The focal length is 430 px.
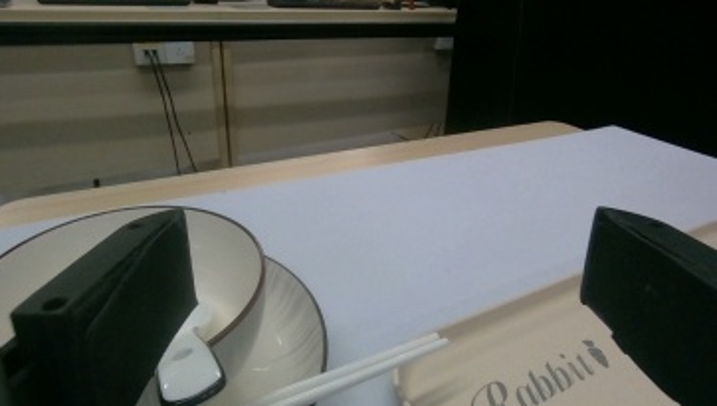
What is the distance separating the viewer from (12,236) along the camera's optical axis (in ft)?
1.042

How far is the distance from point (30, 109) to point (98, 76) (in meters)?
0.199

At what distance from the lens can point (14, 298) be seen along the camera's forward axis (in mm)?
175

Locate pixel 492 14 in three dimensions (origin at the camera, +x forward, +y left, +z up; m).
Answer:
(1.379, -0.428, 0.604)

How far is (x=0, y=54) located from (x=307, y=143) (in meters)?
0.972

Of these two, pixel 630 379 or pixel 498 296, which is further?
pixel 498 296

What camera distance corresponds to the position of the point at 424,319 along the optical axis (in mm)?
271

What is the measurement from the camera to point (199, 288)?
0.768ft

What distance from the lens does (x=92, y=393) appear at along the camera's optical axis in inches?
2.35

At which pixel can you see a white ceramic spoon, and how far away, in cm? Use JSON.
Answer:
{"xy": [189, 369], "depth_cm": 12.4}

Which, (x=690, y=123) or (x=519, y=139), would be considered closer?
(x=519, y=139)

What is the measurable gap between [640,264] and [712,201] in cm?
48.8

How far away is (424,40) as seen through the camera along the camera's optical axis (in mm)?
1779

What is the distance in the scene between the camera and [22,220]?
0.382 metres

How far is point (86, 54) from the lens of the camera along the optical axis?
117.1 cm

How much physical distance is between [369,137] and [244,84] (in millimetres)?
593

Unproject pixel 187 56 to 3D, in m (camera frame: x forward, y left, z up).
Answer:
(1.292, 0.526, 0.450)
